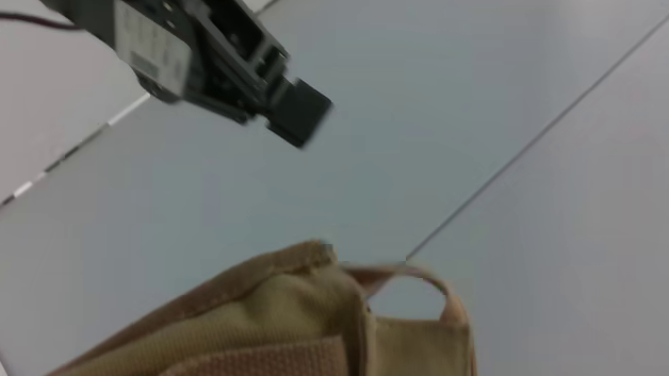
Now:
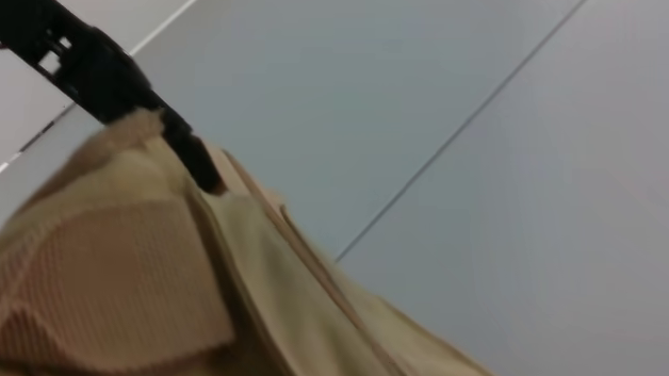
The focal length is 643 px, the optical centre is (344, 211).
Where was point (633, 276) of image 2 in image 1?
[659, 356]
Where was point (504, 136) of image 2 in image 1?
[529, 198]
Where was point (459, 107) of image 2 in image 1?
[484, 164]
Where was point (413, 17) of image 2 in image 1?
[442, 71]
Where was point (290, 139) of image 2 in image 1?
[309, 184]
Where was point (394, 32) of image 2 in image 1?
[422, 84]
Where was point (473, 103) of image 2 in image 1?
[498, 162]
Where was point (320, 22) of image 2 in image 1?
[348, 70]
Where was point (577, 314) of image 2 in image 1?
out of view
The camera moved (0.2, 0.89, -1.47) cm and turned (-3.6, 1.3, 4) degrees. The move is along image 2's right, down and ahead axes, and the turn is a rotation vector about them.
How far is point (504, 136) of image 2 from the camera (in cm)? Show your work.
Same point in image 1: (529, 198)
Lens distortion: small
Corrected for the turn = (529, 198) rotated by (3.6, -1.3, -4) degrees = (511, 145)
Parallax in y = 145 − 136 = 9 px, too small to triangulate
Estimated depth ≈ 56.9 cm
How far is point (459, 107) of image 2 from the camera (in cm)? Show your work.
Same point in image 1: (484, 164)
Lens distortion: small
Corrected for the turn = (484, 164) rotated by (3.6, -1.3, -4) degrees = (465, 114)
Parallax in y = 114 − 107 = 7 px, too small to triangulate
Estimated depth ≈ 59.7 cm
